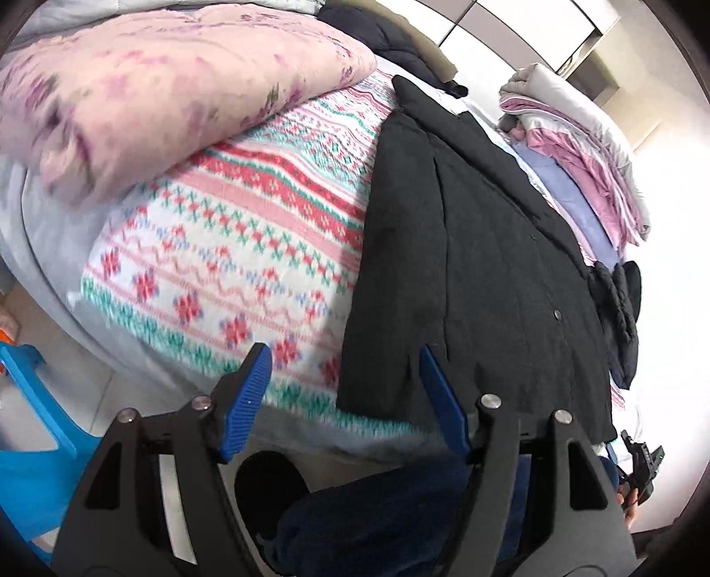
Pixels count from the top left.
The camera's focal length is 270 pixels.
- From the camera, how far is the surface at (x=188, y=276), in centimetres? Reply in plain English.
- Roughly 12.8 centimeters from the viewpoint.
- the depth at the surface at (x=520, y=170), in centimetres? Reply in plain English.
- Around 50.6 centimeters.
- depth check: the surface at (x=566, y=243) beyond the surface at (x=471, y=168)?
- Yes
